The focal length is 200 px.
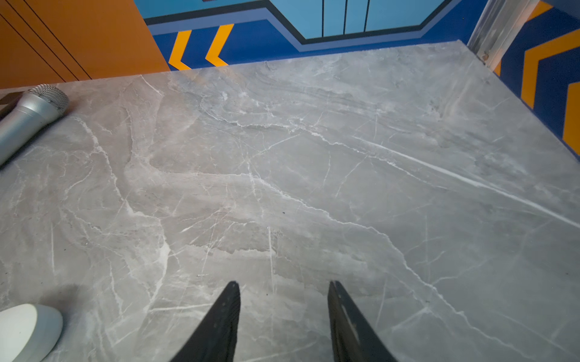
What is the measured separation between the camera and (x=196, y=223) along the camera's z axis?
0.663 ft

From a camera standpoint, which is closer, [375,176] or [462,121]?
[375,176]

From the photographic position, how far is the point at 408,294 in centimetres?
14.6

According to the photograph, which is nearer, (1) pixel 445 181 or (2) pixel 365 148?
(1) pixel 445 181

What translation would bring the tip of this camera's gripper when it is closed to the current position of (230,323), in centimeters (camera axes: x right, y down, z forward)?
(-2.0, 0.5, -1.4)

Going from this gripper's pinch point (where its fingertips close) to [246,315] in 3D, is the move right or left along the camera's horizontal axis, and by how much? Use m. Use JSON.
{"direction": "left", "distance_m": 0.027}

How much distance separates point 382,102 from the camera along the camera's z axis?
0.269 metres

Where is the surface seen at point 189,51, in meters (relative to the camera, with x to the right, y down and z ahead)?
(-0.188, -0.232, 0.408)

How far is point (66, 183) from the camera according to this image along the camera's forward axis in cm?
26.0

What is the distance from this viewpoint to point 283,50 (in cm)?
39.3

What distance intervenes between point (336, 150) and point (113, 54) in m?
0.501

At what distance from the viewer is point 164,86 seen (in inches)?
14.84

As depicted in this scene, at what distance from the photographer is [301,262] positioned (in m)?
0.168

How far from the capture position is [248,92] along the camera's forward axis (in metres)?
0.326

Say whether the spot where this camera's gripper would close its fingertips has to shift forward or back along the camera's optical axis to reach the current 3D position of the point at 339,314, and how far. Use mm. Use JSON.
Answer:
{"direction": "back", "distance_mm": 19}

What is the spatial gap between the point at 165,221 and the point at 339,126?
22.1 centimetres

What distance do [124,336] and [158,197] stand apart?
0.119 meters

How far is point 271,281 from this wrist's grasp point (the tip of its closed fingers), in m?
0.075

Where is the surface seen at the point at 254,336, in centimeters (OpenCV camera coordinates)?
(-2.1, 10.7, 14.4)

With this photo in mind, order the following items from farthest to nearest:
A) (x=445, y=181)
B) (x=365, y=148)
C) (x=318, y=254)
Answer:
(x=365, y=148) → (x=445, y=181) → (x=318, y=254)

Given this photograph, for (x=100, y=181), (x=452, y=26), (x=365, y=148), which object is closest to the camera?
(x=365, y=148)

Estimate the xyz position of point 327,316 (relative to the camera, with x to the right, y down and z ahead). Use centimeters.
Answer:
(3.1, 9.5, 14.5)

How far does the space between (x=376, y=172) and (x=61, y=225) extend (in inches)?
13.56

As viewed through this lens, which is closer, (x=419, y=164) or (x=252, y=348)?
(x=252, y=348)

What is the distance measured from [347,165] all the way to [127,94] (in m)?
0.411

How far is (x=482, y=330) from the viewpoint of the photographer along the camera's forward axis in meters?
0.130

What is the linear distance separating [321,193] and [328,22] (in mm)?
310
